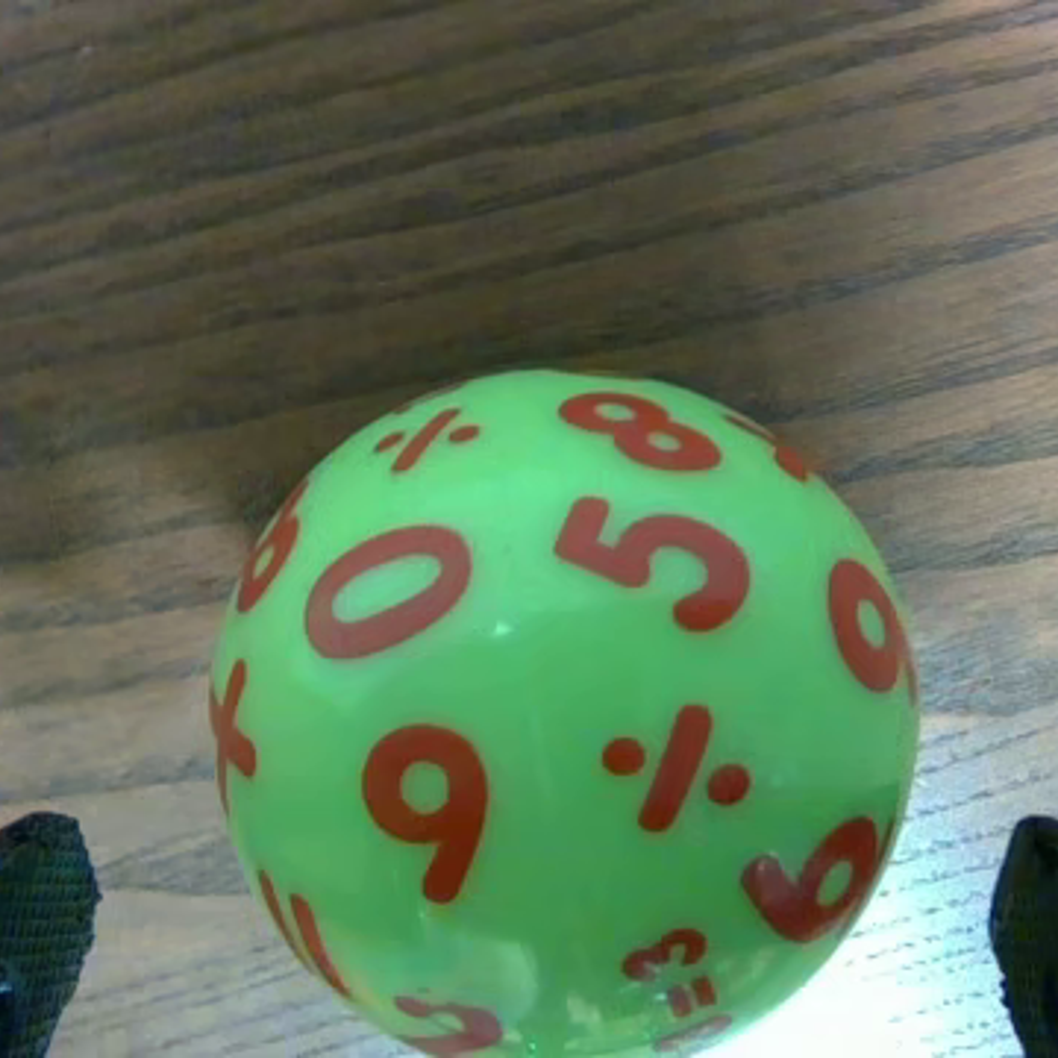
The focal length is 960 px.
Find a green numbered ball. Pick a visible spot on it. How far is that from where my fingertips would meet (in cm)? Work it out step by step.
Where the fingertips would meet: at (518, 869), depth: about 9.5 cm
Green numbered ball: at (568, 686), depth: about 6.4 cm
Ahead = object depth - fingertip depth = 6.4 - 9.5 = -3.1 cm
Right of the fingertips: about 0.4 cm
Down from the fingertips: about -2.3 cm
Straight-line distance = sqrt(ahead^2 + right^2 + down^2) = sqrt((-3.1)^2 + 0.4^2 + (-2.3)^2) = 3.9 cm
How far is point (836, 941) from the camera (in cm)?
7.6
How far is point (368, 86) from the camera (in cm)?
11.5
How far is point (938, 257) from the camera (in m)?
0.121
